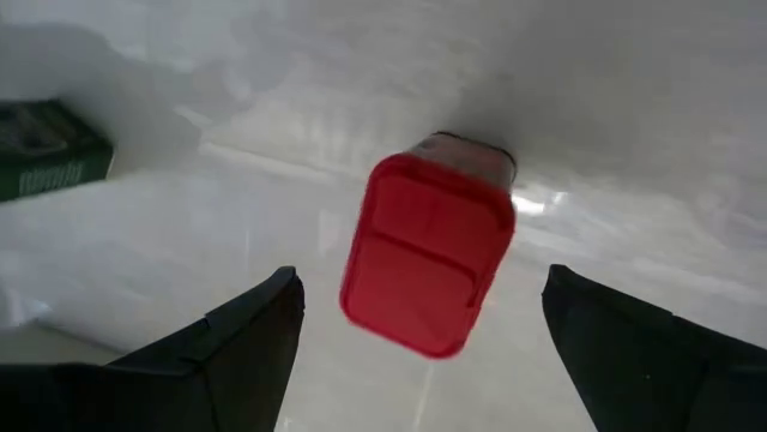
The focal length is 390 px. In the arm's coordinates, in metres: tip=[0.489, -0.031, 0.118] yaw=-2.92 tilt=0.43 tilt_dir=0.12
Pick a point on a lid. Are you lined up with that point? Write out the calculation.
Lid: at (435, 226)
Spot straight below the gripper: (423, 288)
Error right in the picture ~ 0.003 m
Error up in the picture ~ 0.020 m
Picture right, in the arm's axes = (cos(yaw), sin(yaw)) = (cos(-2.92), sin(-2.92)) = (-0.976, -0.220)
Picture up, in the arm's axes = (-sin(yaw), cos(yaw)) = (0.220, -0.976)
Move = error right * picture right + error up * picture up = 0.003 * (-0.976, -0.220) + 0.020 * (0.220, -0.976) = (0.001, -0.020) m
Goal = tip + move = (0.489, -0.031) + (0.001, -0.020) = (0.490, -0.051) m
Distance to move = sqrt(0.001**2 + (-0.020)**2) = 0.02002 m
Lined up (within 0.02 m)? 0.02002 >= 0.02, so no
